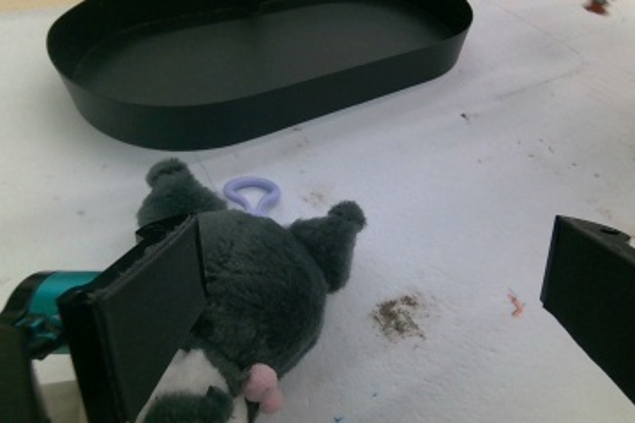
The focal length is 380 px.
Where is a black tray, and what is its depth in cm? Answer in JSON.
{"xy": [193, 74], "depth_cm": 25.7}
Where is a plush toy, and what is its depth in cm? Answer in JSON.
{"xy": [276, 267], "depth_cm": 11.8}
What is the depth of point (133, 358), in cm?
6.4
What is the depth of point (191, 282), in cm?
8.5
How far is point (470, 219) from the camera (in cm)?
20.4
